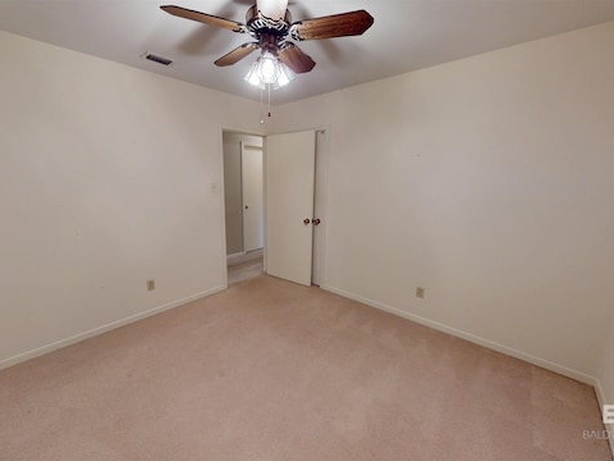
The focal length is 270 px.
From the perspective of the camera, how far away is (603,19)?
6.02 ft

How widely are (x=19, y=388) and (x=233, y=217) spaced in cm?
338

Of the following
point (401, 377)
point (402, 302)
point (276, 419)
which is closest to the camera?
point (276, 419)

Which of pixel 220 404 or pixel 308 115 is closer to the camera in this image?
pixel 220 404

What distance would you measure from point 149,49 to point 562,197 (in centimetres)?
316

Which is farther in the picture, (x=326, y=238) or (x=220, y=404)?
(x=326, y=238)

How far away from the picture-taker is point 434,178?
102 inches

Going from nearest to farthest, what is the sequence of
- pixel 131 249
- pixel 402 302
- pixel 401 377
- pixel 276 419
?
pixel 276 419 < pixel 401 377 < pixel 131 249 < pixel 402 302

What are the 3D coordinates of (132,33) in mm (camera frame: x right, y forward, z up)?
(-1196, 1730, 1331)

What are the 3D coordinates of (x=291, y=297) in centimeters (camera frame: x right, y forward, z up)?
(-23, 324, -80)

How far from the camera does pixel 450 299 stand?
263cm

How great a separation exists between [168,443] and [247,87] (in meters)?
3.07

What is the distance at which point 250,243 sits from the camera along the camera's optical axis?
5065 millimetres

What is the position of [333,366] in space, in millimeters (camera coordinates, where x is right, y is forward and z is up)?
(174, 2114, -1034)

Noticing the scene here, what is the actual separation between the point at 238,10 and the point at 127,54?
111 centimetres

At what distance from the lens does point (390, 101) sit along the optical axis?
274cm

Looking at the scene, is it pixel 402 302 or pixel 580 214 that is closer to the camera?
pixel 580 214

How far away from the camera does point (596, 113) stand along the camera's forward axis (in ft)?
6.42

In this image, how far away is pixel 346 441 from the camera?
60.1 inches

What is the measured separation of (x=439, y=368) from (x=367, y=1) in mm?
2457

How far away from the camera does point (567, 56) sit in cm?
199

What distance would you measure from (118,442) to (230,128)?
2.94 m

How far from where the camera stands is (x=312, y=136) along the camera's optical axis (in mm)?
3249
